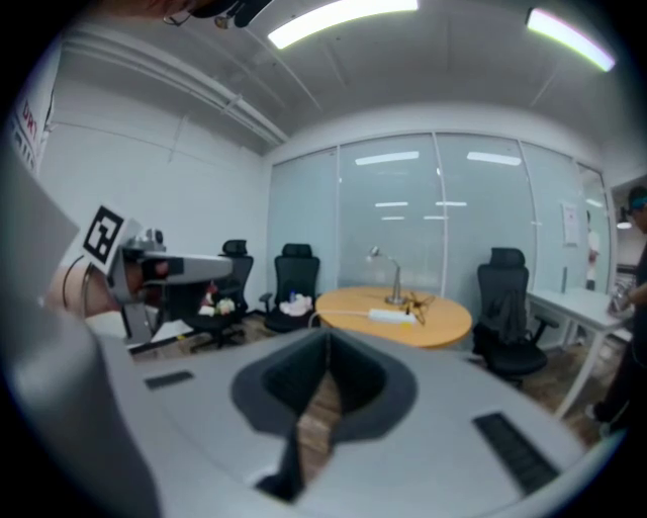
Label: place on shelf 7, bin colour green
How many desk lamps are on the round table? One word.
One

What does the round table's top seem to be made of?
Light-coloured wood

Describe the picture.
A fisheye view of an office room with black office chairs, a round table holding a lamp, frosted glass panels, and a person at the right edge.

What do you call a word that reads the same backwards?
A palindrome

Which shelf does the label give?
The label gives shelf 7.

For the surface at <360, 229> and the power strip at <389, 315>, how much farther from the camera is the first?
~0.86 m

